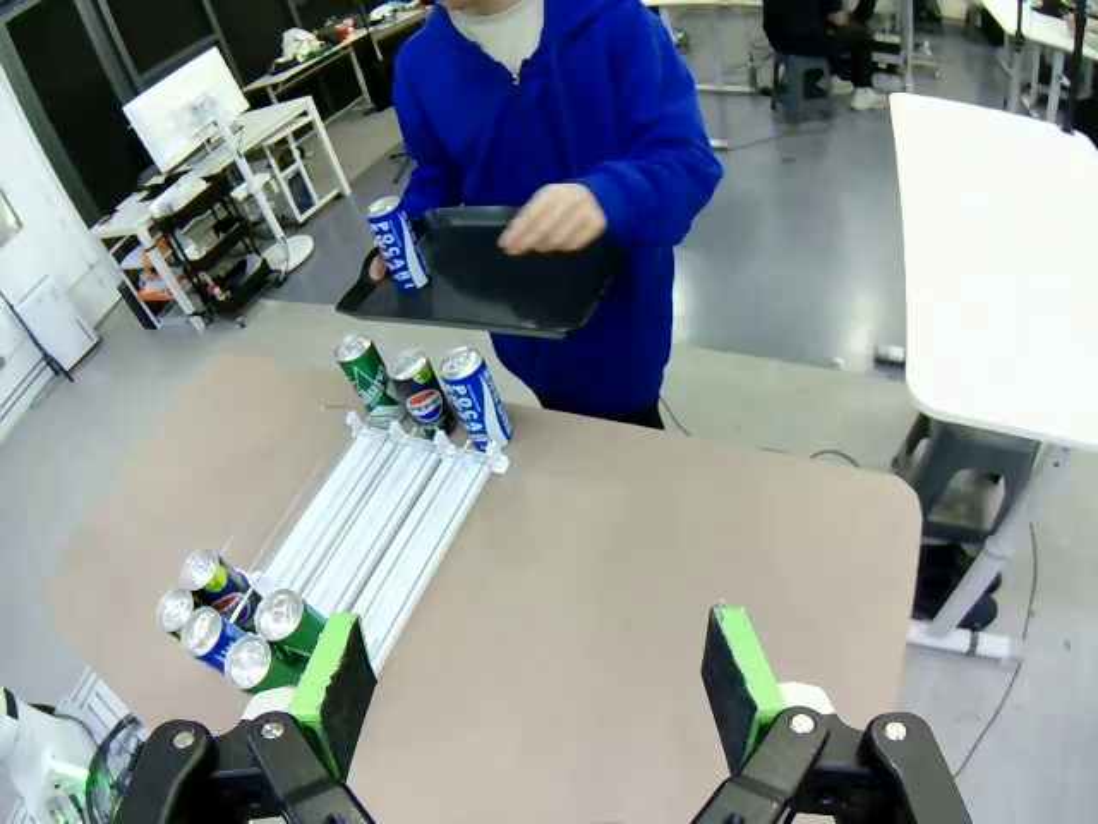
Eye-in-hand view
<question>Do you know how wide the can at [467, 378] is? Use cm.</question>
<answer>5.1 cm</answer>
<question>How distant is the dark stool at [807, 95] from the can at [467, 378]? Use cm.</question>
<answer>341.7 cm</answer>
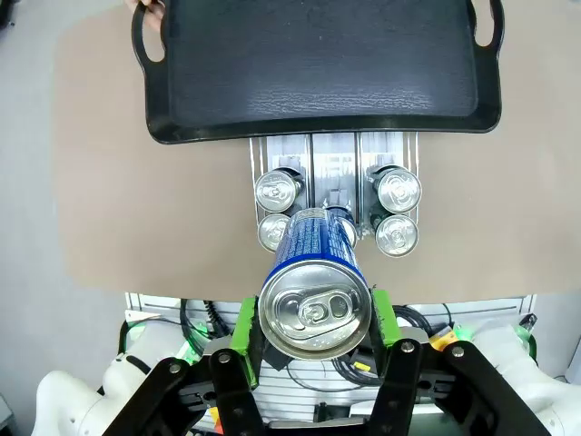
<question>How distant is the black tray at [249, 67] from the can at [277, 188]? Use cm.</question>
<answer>14.7 cm</answer>
